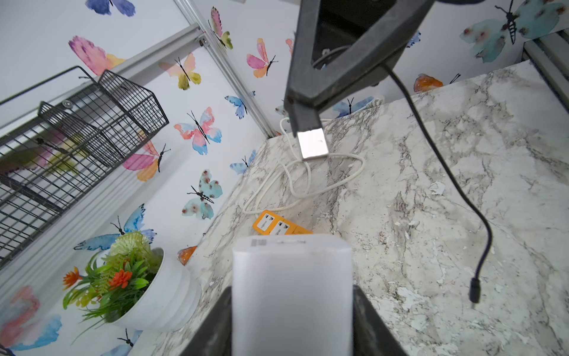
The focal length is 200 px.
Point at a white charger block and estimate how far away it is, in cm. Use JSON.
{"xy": [291, 289], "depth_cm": 6.7}
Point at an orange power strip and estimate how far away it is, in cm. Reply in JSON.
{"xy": [271, 224], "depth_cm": 39.9}
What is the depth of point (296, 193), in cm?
47.2
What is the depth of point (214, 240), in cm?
52.1
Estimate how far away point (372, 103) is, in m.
0.584
